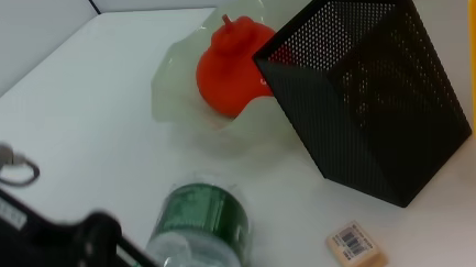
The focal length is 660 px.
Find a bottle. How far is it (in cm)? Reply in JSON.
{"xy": [205, 258], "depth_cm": 38.4}
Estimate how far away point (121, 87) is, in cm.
78.8
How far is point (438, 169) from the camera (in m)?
0.414
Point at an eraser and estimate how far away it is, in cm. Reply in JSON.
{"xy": [356, 249], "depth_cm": 38.4}
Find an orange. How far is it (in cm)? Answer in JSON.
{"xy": [234, 68], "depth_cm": 56.8}
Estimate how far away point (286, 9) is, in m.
0.638
